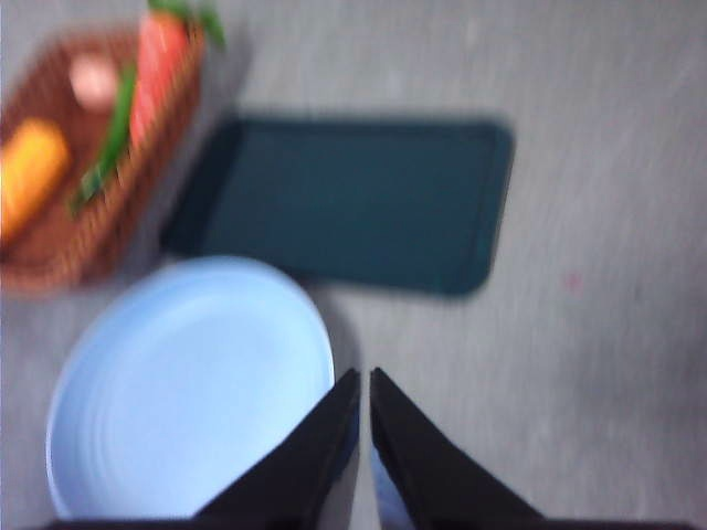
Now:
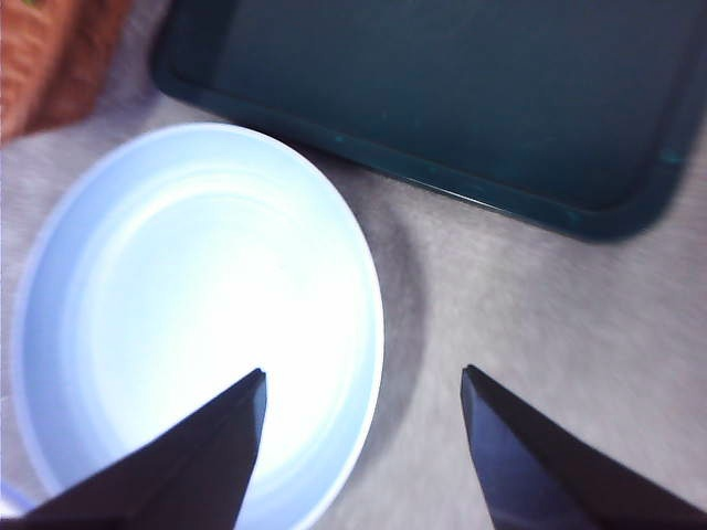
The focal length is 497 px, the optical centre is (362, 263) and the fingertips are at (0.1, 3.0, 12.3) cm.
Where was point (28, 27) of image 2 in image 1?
[88, 219]
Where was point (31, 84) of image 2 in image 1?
[87, 251]
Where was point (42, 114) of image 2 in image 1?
[86, 274]
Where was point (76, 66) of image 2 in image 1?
[110, 243]
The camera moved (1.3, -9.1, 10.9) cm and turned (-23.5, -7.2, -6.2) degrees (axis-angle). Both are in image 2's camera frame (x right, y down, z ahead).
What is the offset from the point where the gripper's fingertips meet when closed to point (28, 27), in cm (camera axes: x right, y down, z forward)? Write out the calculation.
Match in image 1: (88, 219)
Lens distortion: small
Corrected for the turn = (88, 219) rotated by (23.5, 7.2, 6.2) degrees = (151, -27)
Disparity in x = 151 - 28 = 123 px
Pixels from centre = 151 - 362 = -211 px
Depth = (focal length * move right - pixels from centre * move ahead) / disparity = (497 * 1.3 - (-211) * 10.9) / 123 = (646.1 - (-2299.9)) / 123 = 2946 / 123 = 24.0 cm
Right of the camera = (x - centre x) * depth / focal length = (28 - 362) * 24.0 / 497 = -16.1 cm
Down from the camera = (y - centre y) * depth / focal length = (27 - 263) * 24.0 / 497 = -11.4 cm
From the fingertips = (right, down, depth) - fingertips = (-16.1, -11.4, 24.0) - (0.1, 3.0, 12.3) = (-16.2, -14.4, 11.7) cm
If I closed now, would that point be between the fingertips? no
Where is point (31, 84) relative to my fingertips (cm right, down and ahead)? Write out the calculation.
Match in image 1: (87, 251)
Lens distortion: small
Corrected for the turn = (87, 251) rotated by (23.5, 7.2, 6.2) degrees = (154, 11)
Disparity in x = 154 - 31 = 123 px
Pixels from centre = 154 - 362 = -208 px
Depth = (focal length * move right - pixels from centre * move ahead) / disparity = (497 * 1.3 - (-208) * 10.9) / 123 = (646.1 - (-2267.2)) / 123 = 2913.3 / 123 = 23.7 cm
Right of the camera = (x - centre x) * depth / focal length = (31 - 362) * 23.7 / 497 = -15.8 cm
Down from the camera = (y - centre y) * depth / focal length = (84 - 263) * 23.7 / 497 = -8.5 cm
From the fingertips = (right, down, depth) - fingertips = (-15.8, -8.5, 23.7) - (0.1, 3.0, 12.3) = (-15.9, -11.5, 11.4) cm
If I closed now, would that point be between the fingertips? no
